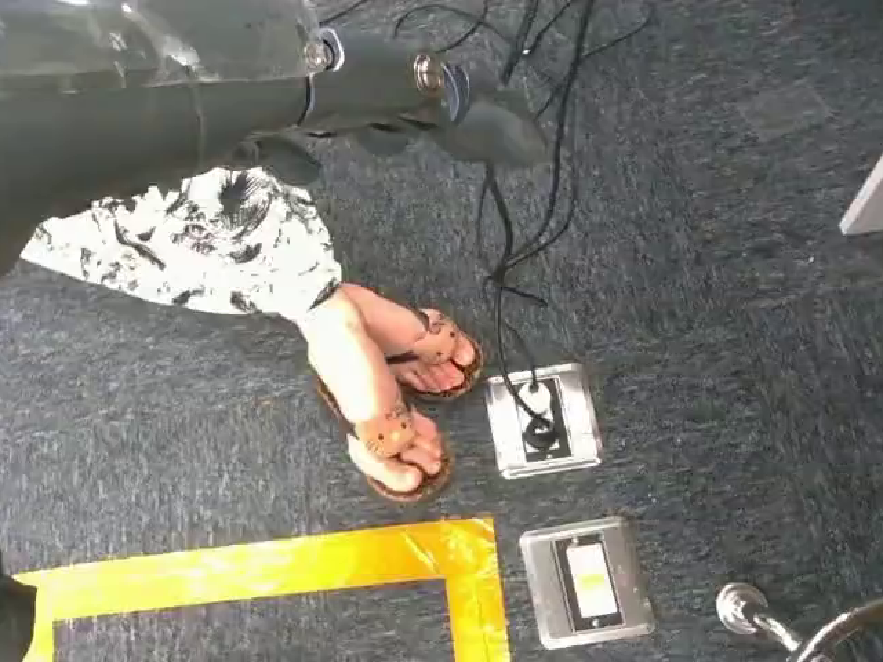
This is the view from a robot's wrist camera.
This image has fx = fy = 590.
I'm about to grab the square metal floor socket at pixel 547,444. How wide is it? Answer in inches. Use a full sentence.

To fit around the square metal floor socket at pixel 547,444, the fingers should spread 4.8 in.

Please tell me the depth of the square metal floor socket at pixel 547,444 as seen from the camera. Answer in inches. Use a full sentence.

The estimated depth of the square metal floor socket at pixel 547,444 from the camera is 27.4 in.

